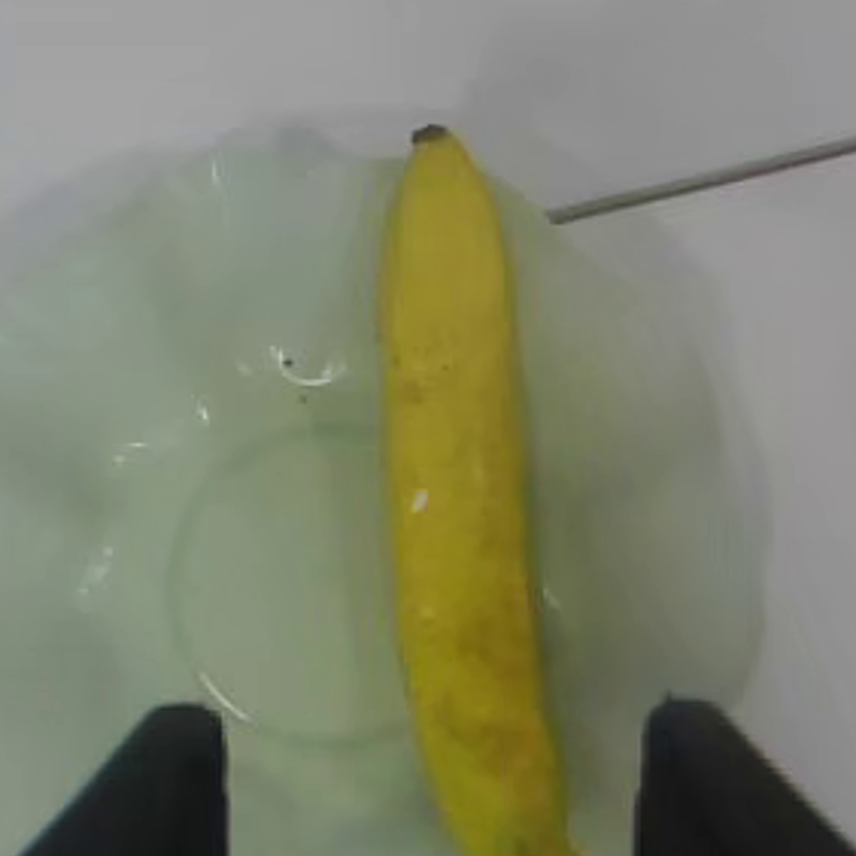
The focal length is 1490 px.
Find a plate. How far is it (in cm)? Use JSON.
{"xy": [40, 617], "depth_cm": 39.4}
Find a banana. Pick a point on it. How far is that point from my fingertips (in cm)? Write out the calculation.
Where the fingertips would meet: pixel (433, 809), depth ≈ 12.0 cm
Banana: pixel (468, 529), depth ≈ 38.8 cm
Forward = object depth − fingertip depth = 38.8 − 12.0 = 26.8 cm
Right of the fingertips ≈ 1.4 cm
Down from the fingertips ≈ -0.2 cm
Total distance = √(forward² + right² + down²) = √(26.8² + 1.4² + (-0.2)²) = 26.8 cm
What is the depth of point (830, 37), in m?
0.477
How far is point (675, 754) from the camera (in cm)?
10.8
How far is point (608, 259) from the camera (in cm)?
45.3
